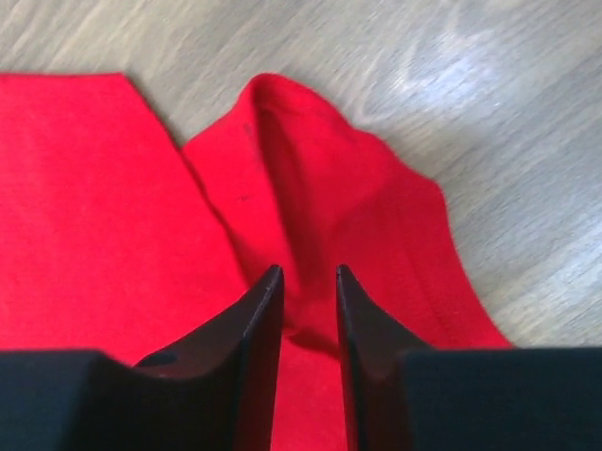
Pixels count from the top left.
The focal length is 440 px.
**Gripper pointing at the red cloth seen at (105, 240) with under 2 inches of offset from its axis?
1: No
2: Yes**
1

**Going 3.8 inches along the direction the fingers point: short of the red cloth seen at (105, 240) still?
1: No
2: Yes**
1

